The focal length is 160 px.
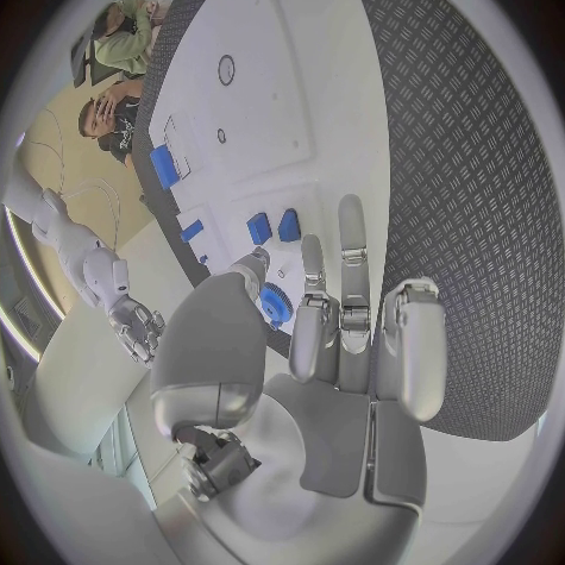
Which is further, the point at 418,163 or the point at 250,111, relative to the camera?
the point at 250,111

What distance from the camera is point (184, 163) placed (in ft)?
0.556

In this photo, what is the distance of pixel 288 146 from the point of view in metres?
0.105

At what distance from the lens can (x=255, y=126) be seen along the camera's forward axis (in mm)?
109

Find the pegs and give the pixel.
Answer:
[290,226]

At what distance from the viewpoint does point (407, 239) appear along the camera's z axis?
98 mm

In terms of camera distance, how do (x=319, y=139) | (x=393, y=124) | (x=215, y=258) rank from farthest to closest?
(x=215, y=258) > (x=319, y=139) > (x=393, y=124)

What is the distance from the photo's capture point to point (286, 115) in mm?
92

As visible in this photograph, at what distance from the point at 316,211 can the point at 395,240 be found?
6.5 cm

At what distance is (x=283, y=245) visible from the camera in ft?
0.533

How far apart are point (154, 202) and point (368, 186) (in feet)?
2.187

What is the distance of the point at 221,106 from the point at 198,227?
16.3cm

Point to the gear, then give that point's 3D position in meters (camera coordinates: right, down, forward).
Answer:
(274, 302), at (-0.012, 0.023, 0.226)

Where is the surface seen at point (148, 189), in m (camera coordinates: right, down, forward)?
(-0.490, -0.271, 0.437)

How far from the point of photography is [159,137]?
0.689ft

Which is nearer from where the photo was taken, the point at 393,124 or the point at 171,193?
the point at 393,124

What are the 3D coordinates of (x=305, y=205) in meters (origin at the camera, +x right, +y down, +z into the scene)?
(0.018, -0.050, 0.125)

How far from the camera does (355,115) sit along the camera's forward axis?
0.238ft

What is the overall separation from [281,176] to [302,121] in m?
0.041
